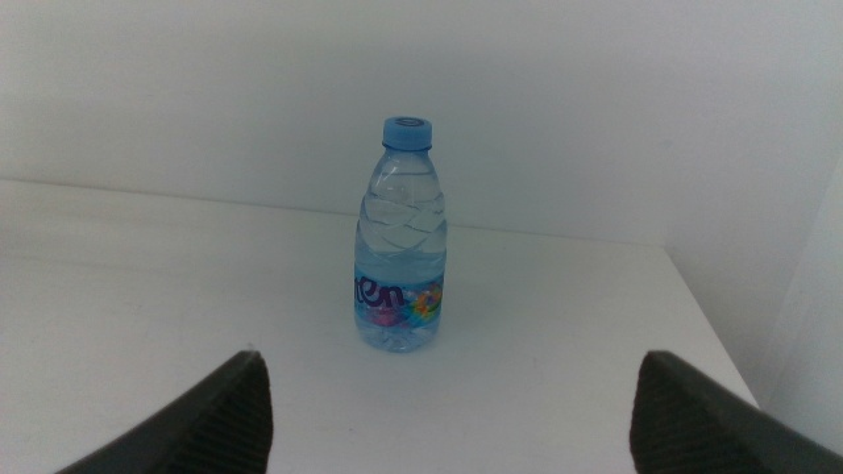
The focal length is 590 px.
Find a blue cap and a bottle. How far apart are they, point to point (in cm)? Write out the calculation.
Blue cap: at (408, 131), depth: about 37.8 cm
Bottle: at (402, 224), depth: about 39.6 cm
Difference in the image plane: about 5.9 cm
Depth difference = 39.6 - 37.8 = 1.8 cm
Distance = sqrt(difference in the image plane^2 + depth difference^2) = sqrt(5.9^2 + 1.8^2) = 6.2 cm
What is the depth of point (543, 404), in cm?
41.1
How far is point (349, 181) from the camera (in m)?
0.661
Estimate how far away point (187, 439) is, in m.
0.082
